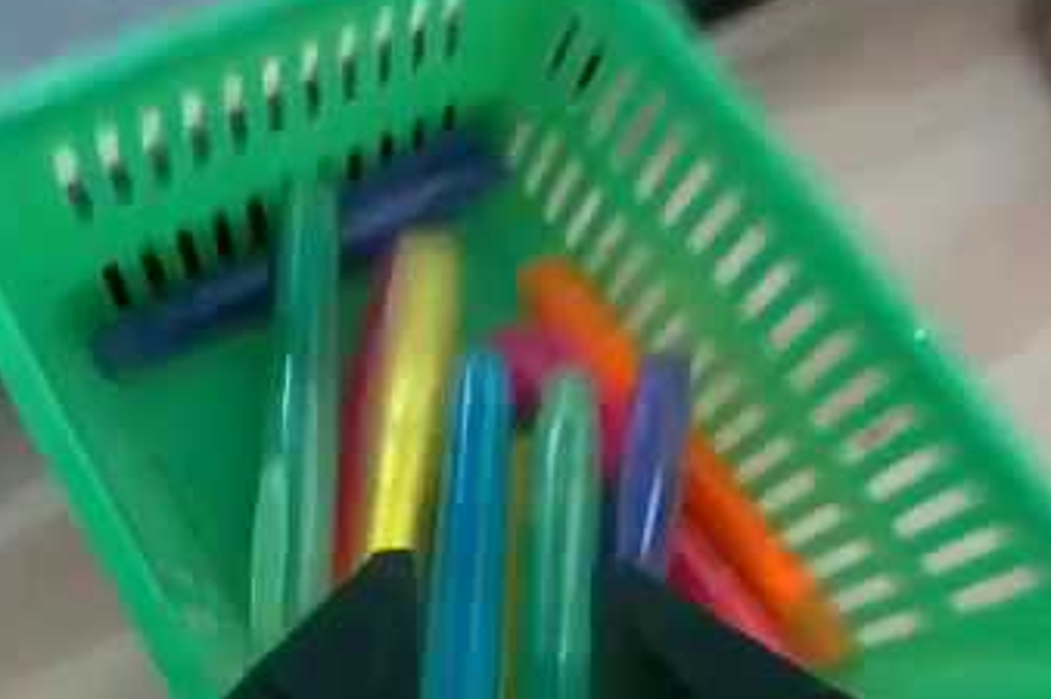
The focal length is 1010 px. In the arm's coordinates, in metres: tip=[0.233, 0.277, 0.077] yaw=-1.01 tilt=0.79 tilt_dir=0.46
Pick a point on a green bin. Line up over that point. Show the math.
Green bin: at (511, 417)
Spot straight below the gripper: (478, 662)
Error right in the image ≈ 0.006 m
Error up in the image ≈ 0.038 m
Image right, in the arm's axes = (cos(yaw), sin(yaw)) = (cos(-1.01), sin(-1.01)) = (0.532, -0.847)
Image up, in the arm's axes = (-sin(yaw), cos(yaw)) = (0.847, 0.532)
Move = error right × image right + error up × image up = 0.006 × (0.532, -0.847) + 0.038 × (0.847, 0.532) = (0.035, 0.015) m
Goal = tip + move = (0.233, 0.277) + (0.035, 0.015) = (0.268, 0.292) m
Length of the move = √(0.035² + 0.015²) = 0.038 m
Lined up before moving (within 0.02 m)? 0.038 ≥ 0.02, so no
